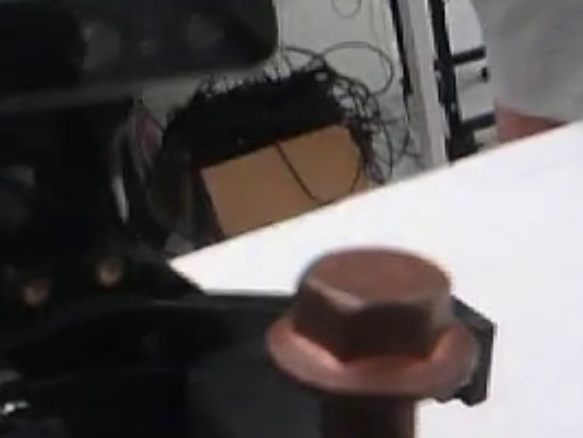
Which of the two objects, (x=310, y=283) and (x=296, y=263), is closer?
(x=310, y=283)

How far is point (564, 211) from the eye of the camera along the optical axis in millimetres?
695

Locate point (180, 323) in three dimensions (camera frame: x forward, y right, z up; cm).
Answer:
(18.4, -1.9, -1.8)

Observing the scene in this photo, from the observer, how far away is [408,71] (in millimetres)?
2064

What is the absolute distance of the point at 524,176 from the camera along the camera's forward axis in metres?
0.742

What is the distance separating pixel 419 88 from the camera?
2.058 metres

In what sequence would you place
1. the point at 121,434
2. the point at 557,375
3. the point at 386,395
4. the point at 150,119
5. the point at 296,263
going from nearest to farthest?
1. the point at 386,395
2. the point at 121,434
3. the point at 557,375
4. the point at 296,263
5. the point at 150,119

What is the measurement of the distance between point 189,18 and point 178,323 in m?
0.051

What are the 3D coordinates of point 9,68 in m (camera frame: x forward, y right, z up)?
(0.168, -0.043, 0.023)

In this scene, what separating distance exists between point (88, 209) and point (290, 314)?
108 millimetres

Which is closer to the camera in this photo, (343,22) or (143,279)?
(143,279)

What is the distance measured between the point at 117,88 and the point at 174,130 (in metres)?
1.937

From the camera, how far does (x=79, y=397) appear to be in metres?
0.176

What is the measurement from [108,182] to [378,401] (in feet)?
0.401

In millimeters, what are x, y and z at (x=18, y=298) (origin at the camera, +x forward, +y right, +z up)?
(181, -45, -13)

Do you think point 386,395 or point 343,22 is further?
point 343,22

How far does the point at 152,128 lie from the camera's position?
6.911 feet

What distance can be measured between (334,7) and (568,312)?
2.435 metres

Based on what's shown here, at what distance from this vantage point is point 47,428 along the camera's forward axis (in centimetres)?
15.8

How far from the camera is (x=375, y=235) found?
0.719m

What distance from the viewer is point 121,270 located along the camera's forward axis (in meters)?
0.186

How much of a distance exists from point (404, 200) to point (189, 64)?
0.575 m

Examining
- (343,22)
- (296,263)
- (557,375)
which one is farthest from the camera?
(343,22)
